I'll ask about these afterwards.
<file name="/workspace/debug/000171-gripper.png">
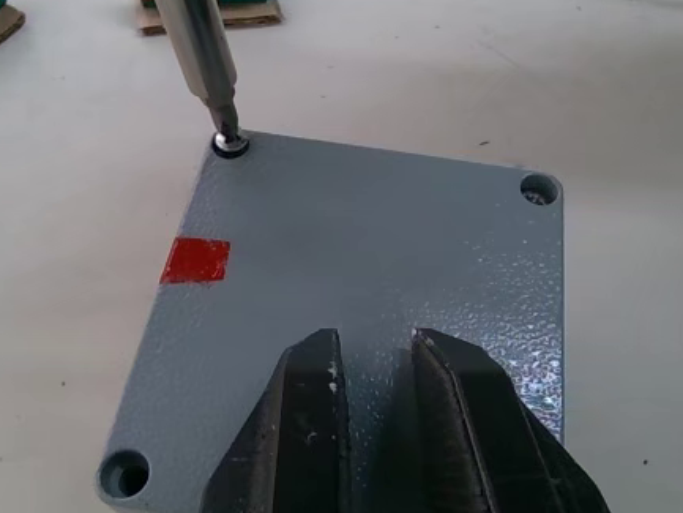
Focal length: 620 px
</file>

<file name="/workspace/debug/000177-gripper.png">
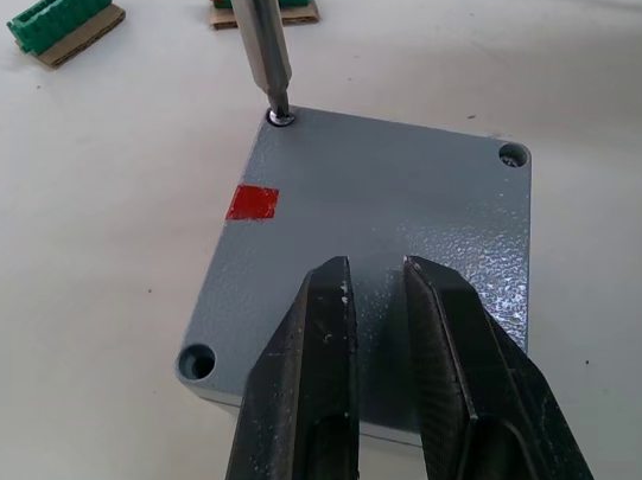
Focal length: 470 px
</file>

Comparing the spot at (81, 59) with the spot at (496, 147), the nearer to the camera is the spot at (496, 147).
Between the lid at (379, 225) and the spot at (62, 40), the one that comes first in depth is the lid at (379, 225).
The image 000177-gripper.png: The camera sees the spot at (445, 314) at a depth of 7.3 centimetres.
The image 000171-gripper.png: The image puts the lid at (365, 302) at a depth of 10.6 centimetres.
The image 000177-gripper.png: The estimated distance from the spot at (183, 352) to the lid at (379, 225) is 5.0 centimetres.
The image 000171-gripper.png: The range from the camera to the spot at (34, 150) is 20.0 centimetres.
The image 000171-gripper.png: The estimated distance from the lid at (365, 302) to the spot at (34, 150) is 14.7 centimetres.
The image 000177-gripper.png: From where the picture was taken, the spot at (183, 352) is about 9.4 centimetres away.
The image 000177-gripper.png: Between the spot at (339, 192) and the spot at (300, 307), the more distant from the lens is the spot at (339, 192).
